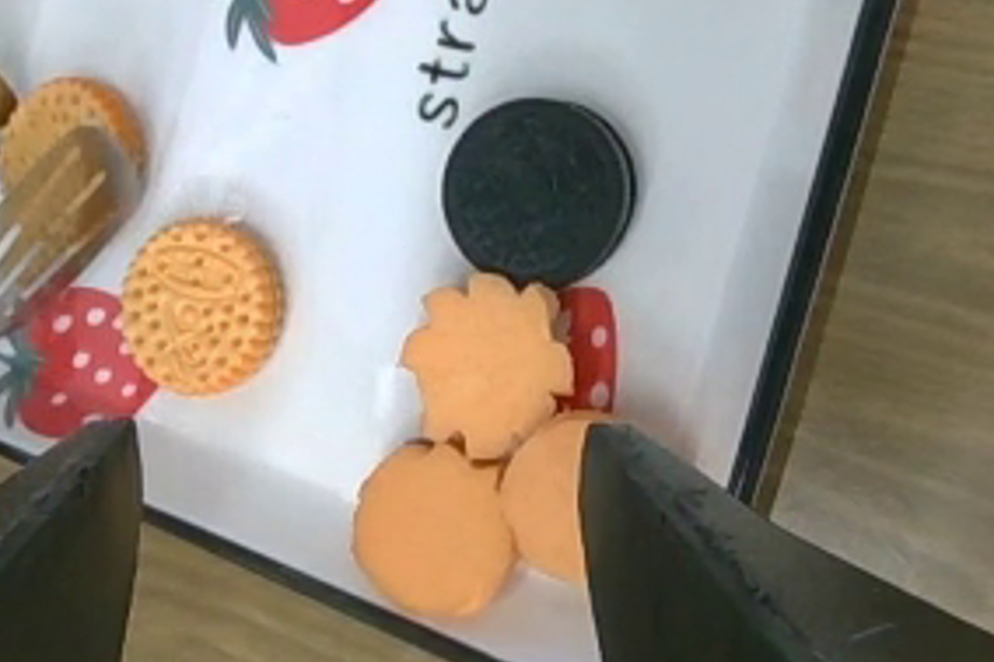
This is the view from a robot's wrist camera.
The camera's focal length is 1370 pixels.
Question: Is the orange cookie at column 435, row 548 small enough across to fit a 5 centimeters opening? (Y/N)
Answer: Y

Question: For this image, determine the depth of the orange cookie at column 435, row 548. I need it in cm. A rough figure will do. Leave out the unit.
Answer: 33

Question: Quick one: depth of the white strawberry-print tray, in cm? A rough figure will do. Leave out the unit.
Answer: 37

